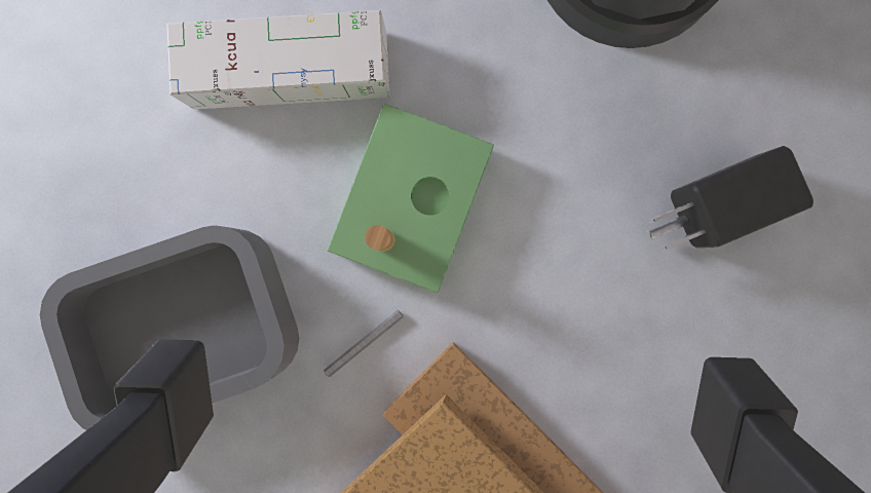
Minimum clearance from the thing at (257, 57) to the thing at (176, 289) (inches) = 2.3 inches
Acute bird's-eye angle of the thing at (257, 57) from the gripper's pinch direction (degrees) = 5 deg
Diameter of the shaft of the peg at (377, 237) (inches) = 0.4 inches
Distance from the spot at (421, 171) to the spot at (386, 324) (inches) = 2.8 inches
